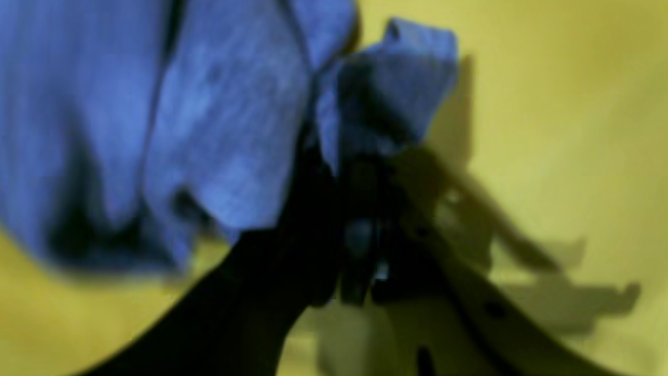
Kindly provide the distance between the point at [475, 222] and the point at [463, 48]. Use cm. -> About 5.8 cm.
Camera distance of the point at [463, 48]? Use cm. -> The depth is 10.3 cm.
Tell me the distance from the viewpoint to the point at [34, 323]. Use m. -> The camera is 0.157 m from the point at [34, 323].
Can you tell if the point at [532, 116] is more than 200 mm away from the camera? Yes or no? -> No.
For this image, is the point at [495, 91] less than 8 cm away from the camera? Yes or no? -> No.
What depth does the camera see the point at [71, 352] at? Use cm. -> 16.1 cm or so.
